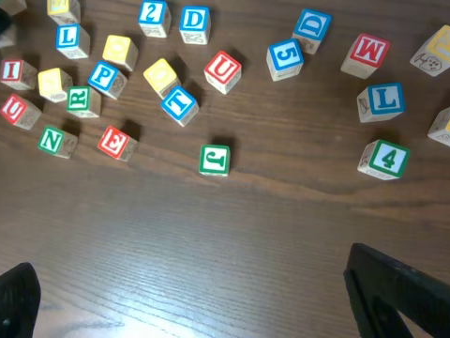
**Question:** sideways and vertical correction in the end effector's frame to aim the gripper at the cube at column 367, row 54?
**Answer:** right: 0.185 m, then up: 0.048 m

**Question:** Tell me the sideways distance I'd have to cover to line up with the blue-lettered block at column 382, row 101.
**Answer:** right: 0.195 m

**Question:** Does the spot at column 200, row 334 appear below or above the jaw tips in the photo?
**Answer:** below

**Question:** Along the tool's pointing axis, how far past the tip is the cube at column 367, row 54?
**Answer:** 0.253 m

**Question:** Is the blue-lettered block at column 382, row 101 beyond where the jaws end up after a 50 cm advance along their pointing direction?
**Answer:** no

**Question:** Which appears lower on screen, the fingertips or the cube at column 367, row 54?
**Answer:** the fingertips

